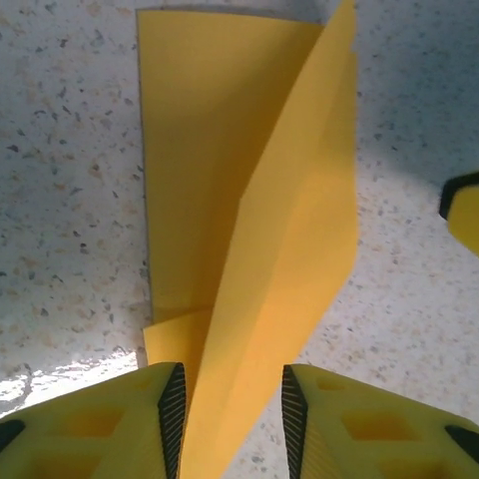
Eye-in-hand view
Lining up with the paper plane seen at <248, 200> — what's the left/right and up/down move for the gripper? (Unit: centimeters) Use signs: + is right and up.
[0.5, 2.2]
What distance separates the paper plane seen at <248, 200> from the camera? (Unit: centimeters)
14.0
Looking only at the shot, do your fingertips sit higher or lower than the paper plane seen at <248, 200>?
lower
